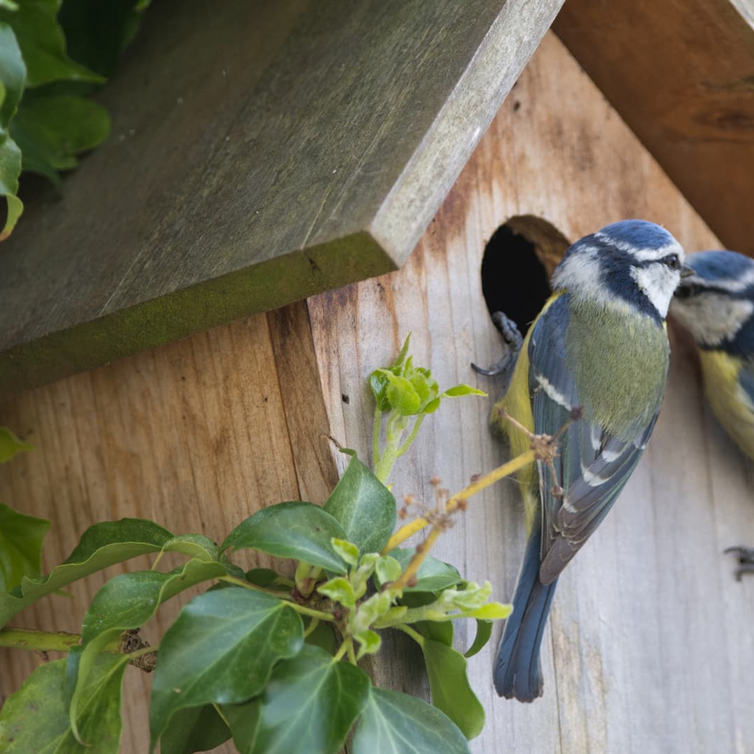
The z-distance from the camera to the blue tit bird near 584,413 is 45 cm.
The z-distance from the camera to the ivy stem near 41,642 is 40 cm.
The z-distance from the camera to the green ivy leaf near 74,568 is 38 cm.
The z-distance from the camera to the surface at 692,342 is 54 cm.
